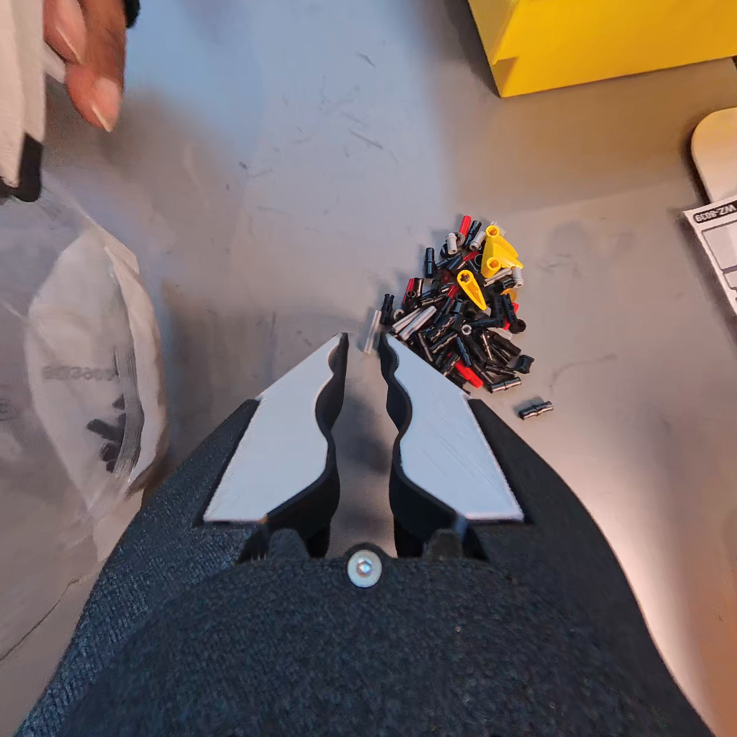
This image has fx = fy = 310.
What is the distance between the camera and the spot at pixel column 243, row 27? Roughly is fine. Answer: About 19 centimetres
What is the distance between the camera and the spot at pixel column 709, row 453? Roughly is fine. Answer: About 16 centimetres
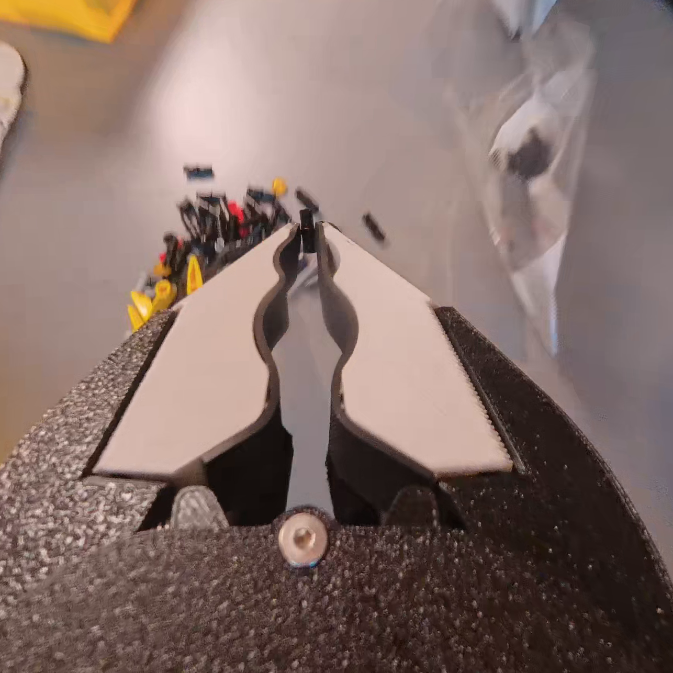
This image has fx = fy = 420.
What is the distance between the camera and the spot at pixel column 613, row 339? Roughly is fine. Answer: About 21 centimetres
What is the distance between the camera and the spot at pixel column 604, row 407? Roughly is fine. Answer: About 20 centimetres
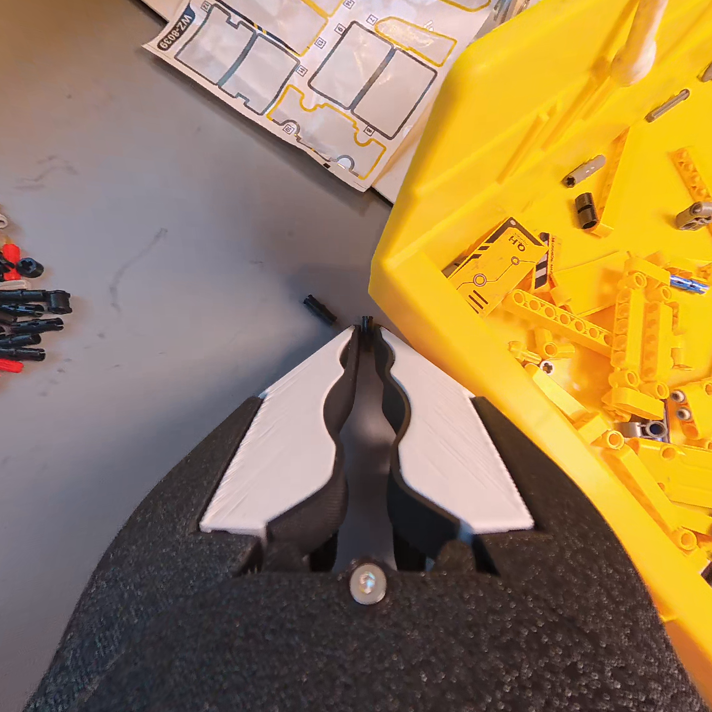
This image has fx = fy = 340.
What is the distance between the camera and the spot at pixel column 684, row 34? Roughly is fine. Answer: About 12 centimetres
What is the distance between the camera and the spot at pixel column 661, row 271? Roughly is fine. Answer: About 15 centimetres
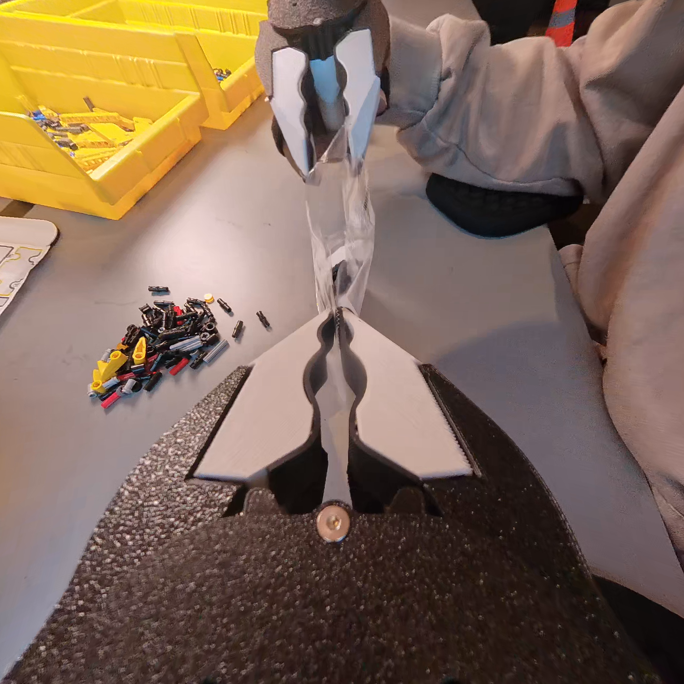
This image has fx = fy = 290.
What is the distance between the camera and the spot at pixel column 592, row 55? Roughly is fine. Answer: About 25 centimetres
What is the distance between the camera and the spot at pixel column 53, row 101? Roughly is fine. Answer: About 41 centimetres
